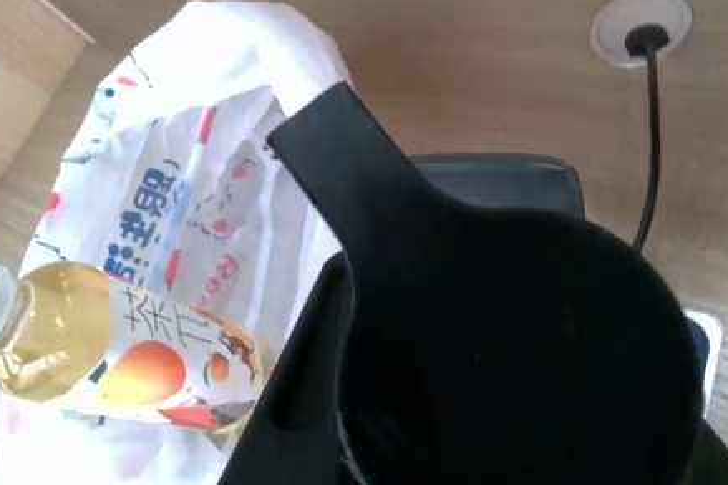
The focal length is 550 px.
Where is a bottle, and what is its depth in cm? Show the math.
Location: (87, 336)
Endpoints: (75, 410), (102, 271)
Size in pixels = sqrt((102 - 75)^2 + (410 - 271)^2) = 142 px
Actual size: about 6.8 cm
Distance = focal length * actual size / size in pixels = 550 * 6.8 / 142 = 26.3 cm
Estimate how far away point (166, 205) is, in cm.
40.0
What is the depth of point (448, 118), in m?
0.38
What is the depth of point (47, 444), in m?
0.30
